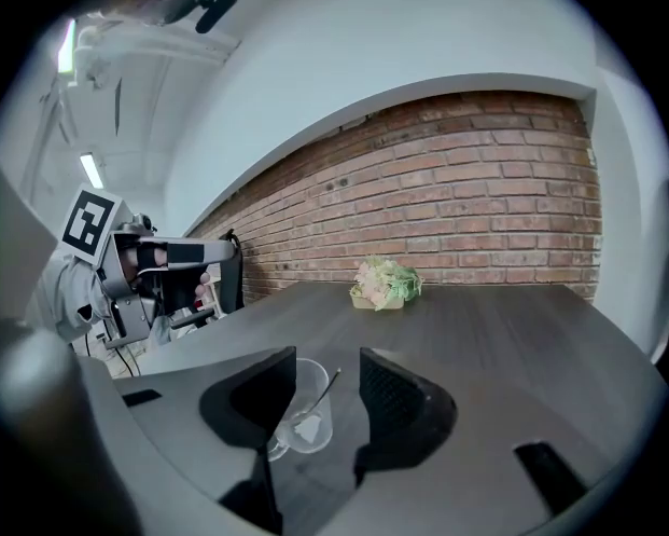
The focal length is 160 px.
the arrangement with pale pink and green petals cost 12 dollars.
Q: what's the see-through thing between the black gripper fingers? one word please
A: cup
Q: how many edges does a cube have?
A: a cube has twelve edges.
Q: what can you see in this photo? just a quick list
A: clear cup, flowers, table, brick wall, gripper
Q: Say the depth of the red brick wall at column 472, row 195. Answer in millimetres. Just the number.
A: 419
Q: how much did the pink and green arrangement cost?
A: it cost 12 dollars.
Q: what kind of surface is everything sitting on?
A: a dark grey table
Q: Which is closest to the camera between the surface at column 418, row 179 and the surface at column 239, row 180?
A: surface at column 418, row 179
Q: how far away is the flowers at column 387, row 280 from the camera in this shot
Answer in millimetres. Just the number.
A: 444
